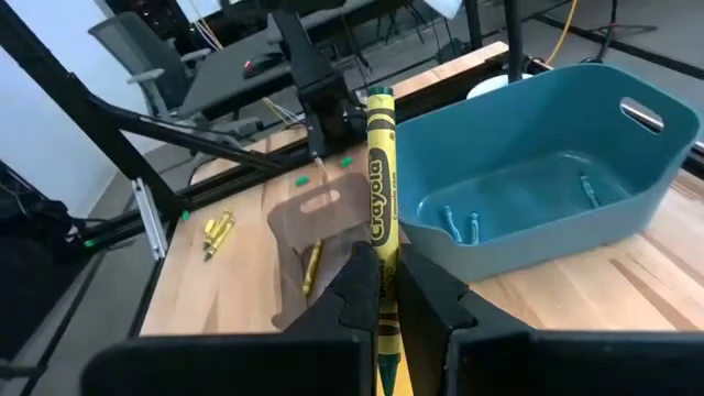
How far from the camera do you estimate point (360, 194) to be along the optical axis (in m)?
0.493

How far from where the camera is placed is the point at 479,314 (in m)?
0.064

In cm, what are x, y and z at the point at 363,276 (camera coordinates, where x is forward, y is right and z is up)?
(7.9, 0.1, -1.8)

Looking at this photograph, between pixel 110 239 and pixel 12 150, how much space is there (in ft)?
7.553

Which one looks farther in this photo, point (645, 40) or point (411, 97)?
point (645, 40)

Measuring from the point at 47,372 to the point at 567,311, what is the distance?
2.309 m

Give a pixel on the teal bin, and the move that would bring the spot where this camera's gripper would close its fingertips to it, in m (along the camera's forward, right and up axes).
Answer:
[616,209], offset (0.205, 0.218, 0.008)

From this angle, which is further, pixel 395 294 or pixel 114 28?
pixel 114 28

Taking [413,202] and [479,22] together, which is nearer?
[413,202]

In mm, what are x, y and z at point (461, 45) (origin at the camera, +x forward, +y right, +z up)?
(2787, 806, 1195)

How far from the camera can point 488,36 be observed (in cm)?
278.3

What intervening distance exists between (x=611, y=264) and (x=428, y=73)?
584 mm

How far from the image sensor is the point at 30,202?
64.3 cm

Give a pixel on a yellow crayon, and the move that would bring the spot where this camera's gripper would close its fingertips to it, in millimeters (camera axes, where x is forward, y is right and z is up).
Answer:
[382, 198], offset (-6, -4, 18)

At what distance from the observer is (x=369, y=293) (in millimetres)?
72

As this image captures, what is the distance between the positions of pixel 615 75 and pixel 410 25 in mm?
3368

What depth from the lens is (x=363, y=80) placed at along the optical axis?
3.035m

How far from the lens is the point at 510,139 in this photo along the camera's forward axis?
0.462 metres

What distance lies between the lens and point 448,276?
80mm
